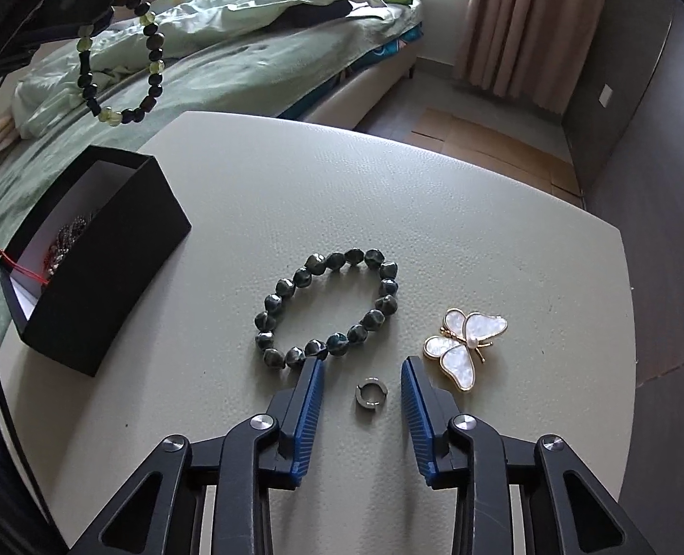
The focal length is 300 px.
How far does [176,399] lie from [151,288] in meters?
0.070

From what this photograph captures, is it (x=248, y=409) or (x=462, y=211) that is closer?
(x=248, y=409)

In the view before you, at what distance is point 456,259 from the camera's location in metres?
0.152

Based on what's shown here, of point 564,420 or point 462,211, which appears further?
point 462,211

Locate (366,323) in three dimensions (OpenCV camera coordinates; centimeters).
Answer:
(1.1, 2.0, 13.1)

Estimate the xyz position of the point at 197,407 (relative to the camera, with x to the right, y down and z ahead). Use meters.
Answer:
(-0.067, 0.059, 0.117)

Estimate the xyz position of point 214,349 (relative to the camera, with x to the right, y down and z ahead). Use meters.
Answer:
(-0.062, 0.034, 0.133)

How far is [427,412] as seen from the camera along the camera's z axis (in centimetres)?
8.2

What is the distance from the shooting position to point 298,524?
90mm

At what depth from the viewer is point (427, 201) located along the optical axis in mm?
176

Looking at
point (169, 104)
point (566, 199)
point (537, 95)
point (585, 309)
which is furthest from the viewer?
point (537, 95)

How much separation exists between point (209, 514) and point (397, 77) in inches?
52.25

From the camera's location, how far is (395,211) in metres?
0.172

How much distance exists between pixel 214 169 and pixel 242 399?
0.557ft

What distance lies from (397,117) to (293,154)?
1.017 metres

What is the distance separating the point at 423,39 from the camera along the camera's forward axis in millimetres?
1141

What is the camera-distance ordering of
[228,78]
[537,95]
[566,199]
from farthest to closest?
1. [537,95]
2. [566,199]
3. [228,78]

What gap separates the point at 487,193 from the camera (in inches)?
7.04

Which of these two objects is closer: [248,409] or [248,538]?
[248,538]

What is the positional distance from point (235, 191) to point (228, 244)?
0.046 metres

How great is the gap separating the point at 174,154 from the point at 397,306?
234 millimetres

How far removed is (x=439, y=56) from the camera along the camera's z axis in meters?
1.197

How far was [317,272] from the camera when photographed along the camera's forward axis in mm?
149
